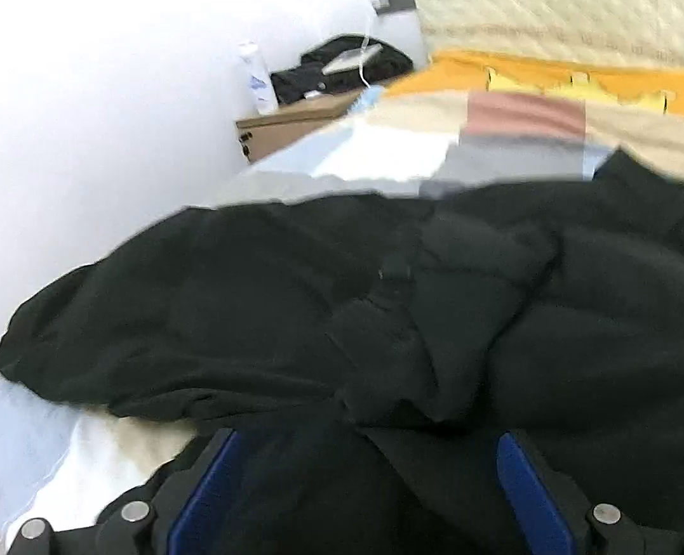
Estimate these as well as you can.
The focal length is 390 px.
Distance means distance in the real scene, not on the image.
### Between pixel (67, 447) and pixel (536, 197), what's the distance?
~0.428m

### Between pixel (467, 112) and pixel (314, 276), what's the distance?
~0.443m

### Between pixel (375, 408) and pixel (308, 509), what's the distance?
~0.052m

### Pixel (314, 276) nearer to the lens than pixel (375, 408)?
nope

